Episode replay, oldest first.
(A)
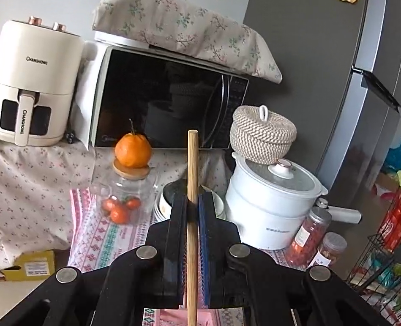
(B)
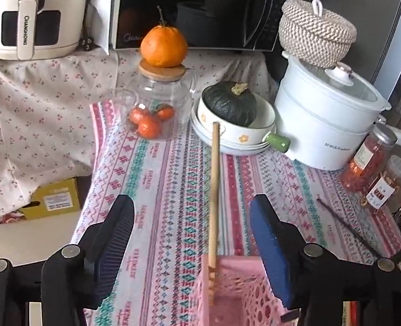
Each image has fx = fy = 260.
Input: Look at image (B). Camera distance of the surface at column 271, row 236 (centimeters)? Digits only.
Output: 9.0
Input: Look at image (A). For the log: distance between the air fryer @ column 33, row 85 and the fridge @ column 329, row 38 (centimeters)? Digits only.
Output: 89.8
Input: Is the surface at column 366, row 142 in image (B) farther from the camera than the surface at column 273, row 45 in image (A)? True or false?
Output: false
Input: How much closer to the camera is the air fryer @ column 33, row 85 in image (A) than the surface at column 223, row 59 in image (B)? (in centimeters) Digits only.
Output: 18.8
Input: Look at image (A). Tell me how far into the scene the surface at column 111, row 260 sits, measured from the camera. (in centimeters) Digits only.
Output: 46.1
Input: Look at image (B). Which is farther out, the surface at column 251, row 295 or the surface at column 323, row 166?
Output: surface at column 323, row 166
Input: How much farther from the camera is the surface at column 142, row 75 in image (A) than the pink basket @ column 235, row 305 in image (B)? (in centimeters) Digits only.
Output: 30.2
